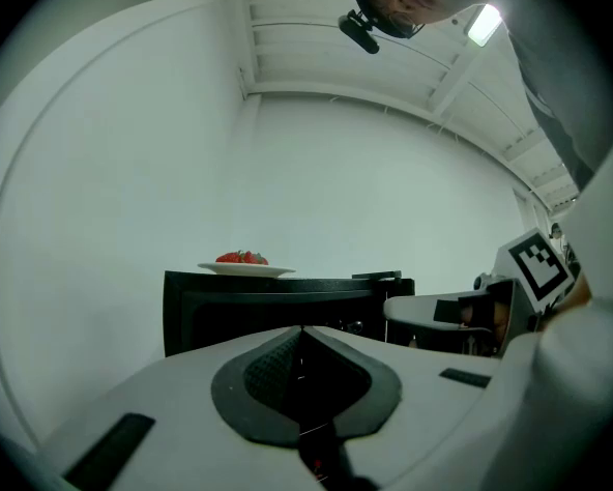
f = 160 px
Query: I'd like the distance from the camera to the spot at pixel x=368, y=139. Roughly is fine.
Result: 48 in
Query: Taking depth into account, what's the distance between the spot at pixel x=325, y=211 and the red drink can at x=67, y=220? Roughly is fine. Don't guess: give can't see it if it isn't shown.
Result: can't see it
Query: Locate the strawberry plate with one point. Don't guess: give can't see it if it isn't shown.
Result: x=242, y=267
